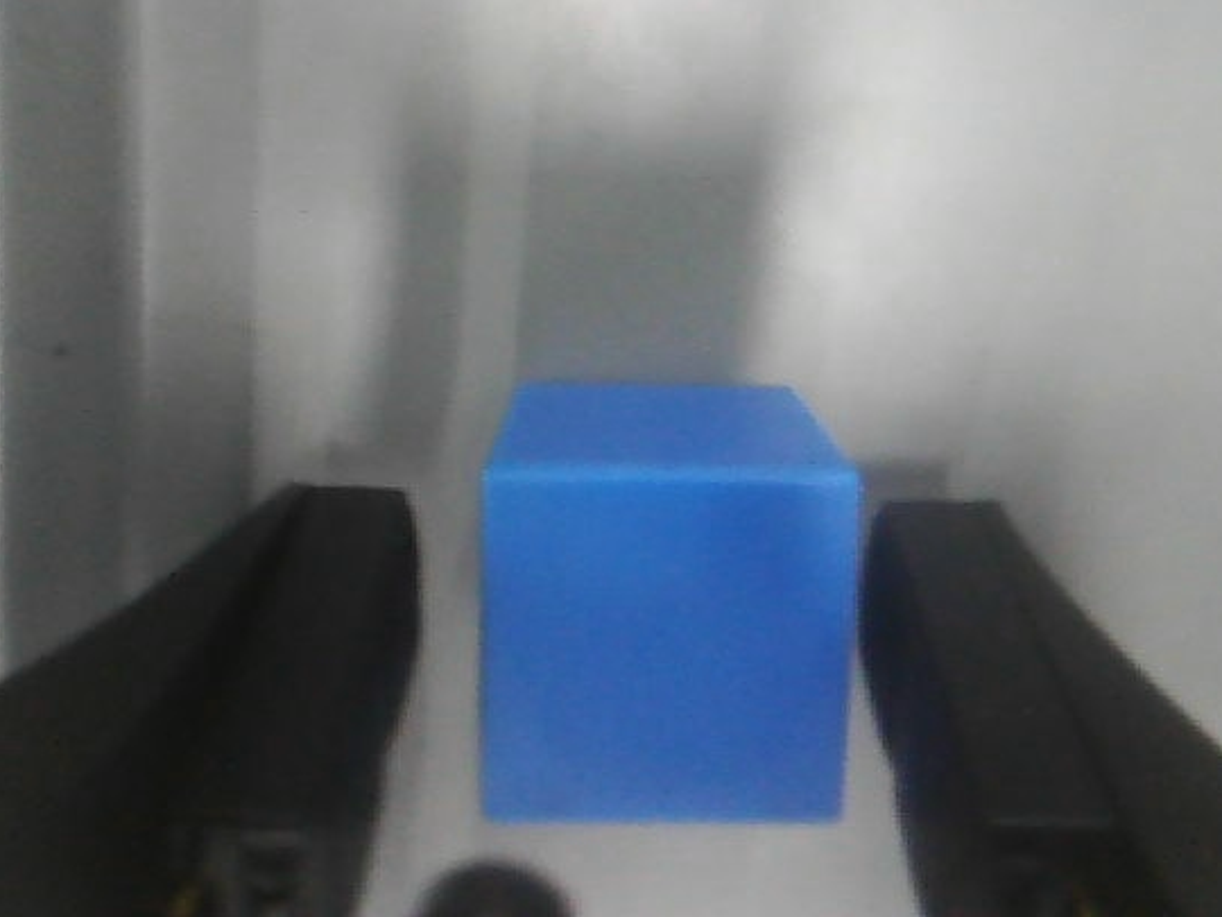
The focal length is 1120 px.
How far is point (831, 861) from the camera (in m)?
0.148
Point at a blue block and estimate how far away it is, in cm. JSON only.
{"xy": [670, 526], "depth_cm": 10.2}
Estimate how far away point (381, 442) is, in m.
0.136
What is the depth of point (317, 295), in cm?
13.3
